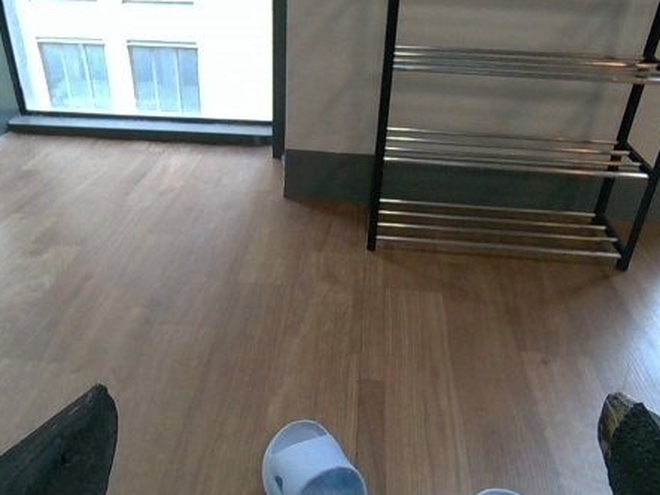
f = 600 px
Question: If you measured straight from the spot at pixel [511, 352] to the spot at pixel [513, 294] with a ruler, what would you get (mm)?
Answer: 160

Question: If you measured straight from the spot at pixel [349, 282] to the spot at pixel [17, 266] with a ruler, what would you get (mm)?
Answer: 621

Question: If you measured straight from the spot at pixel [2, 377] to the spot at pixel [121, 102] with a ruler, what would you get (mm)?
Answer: 1246

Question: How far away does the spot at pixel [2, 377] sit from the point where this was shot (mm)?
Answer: 816

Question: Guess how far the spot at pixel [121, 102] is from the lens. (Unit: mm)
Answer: 1867

